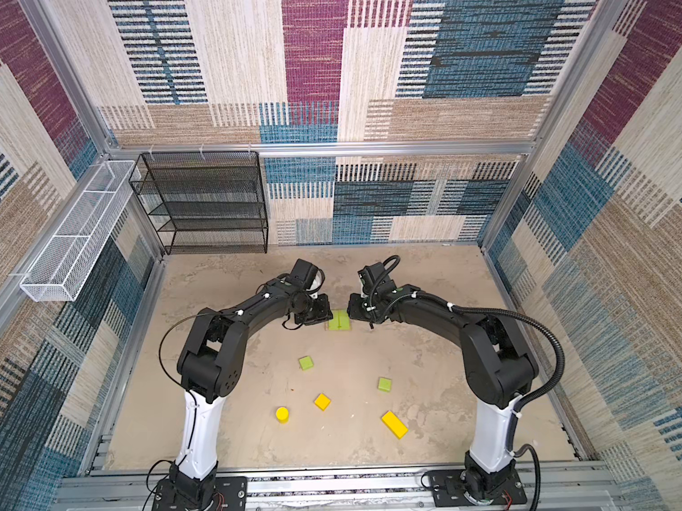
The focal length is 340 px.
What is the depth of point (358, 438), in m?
0.822
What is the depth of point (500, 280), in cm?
118.2
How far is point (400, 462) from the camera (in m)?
0.794
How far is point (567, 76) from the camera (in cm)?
82.0
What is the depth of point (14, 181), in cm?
66.1
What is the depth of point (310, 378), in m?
0.928
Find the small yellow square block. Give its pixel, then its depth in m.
(322, 401), 0.874 m
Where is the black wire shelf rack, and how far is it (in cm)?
(197, 203), 112.6 cm
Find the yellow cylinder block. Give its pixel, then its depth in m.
(283, 415), 0.839 m
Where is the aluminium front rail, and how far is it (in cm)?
(581, 502), 73.9 cm
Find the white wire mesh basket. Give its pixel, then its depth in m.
(68, 253), 0.753 m
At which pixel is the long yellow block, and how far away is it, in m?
(390, 419), 0.846 m
